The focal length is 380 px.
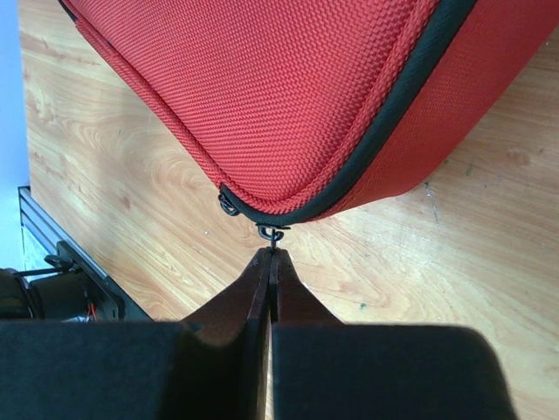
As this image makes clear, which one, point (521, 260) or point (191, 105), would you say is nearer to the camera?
point (191, 105)

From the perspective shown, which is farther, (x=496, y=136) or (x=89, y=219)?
(x=89, y=219)

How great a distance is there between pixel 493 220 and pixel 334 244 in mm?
91

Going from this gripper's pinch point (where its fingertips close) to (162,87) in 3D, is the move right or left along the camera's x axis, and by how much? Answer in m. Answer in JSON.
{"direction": "left", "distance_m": 0.040}

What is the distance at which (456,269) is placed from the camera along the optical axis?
183 millimetres

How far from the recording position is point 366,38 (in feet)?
0.29

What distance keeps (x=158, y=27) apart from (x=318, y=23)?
64 mm

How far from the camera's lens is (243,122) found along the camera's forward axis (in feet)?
0.39

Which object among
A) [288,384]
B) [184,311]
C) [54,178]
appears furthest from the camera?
[54,178]

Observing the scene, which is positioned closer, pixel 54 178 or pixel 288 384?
pixel 288 384

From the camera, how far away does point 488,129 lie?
0.16 m

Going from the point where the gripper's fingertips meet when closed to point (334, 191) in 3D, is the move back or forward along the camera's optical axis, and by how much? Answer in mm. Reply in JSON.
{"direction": "back", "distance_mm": 42}

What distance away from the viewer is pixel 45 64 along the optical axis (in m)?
0.51

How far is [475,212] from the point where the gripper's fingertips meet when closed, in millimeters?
99

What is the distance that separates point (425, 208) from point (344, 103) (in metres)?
0.11

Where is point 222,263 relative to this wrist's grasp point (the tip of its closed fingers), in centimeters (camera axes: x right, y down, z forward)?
(-4.5, 2.6, 16.3)

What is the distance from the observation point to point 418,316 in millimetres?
201

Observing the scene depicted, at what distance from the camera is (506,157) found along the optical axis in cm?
16.1

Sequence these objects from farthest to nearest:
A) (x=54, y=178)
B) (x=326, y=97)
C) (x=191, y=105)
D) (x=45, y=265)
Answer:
(x=45, y=265) > (x=54, y=178) > (x=191, y=105) > (x=326, y=97)

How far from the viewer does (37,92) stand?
1.827 feet

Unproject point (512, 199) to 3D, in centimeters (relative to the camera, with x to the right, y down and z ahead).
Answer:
(10.3, -0.5, 16.2)

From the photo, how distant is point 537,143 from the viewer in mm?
153

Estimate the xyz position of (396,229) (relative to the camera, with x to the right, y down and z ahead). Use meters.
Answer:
(0.063, 0.011, 0.202)

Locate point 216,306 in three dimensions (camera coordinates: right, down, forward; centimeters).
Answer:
(-1.5, 2.3, 8.9)

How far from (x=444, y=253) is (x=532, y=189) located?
0.162 feet

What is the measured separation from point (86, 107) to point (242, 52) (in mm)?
409

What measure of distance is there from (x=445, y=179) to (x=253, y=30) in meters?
0.12
